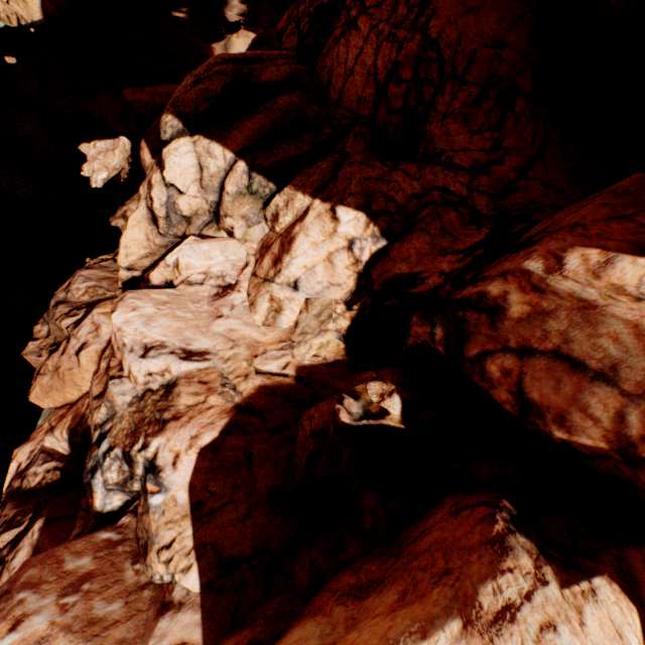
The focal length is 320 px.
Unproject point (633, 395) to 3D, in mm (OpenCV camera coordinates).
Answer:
(2719, 639, 2820)

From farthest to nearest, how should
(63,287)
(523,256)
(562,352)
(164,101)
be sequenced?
(164,101)
(63,287)
(523,256)
(562,352)

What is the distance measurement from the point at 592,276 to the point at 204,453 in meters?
5.19

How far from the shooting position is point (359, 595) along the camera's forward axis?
2.98m

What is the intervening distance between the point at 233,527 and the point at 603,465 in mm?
4006

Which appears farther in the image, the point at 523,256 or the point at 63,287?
the point at 63,287

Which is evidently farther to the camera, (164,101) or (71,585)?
(164,101)

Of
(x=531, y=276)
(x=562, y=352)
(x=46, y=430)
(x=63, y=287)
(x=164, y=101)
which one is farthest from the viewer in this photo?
(x=164, y=101)

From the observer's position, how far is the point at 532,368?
3.50 m

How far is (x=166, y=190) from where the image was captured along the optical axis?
7609 mm

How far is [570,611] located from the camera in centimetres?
228

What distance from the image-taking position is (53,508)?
6.52m

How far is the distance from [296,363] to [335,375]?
2.38 ft

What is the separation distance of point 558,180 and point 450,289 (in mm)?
3060

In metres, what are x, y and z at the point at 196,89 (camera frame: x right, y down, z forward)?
(-2.72, -5.02, 6.95)

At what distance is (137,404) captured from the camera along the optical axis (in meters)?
5.19

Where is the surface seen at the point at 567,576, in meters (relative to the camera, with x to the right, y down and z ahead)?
(1.92, 1.99, 2.53)

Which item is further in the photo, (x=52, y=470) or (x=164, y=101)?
(x=164, y=101)

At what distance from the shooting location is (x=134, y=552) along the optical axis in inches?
170

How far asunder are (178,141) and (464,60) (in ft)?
20.3

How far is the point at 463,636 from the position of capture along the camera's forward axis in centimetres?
199

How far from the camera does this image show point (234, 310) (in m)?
6.60

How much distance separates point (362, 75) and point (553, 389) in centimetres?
737
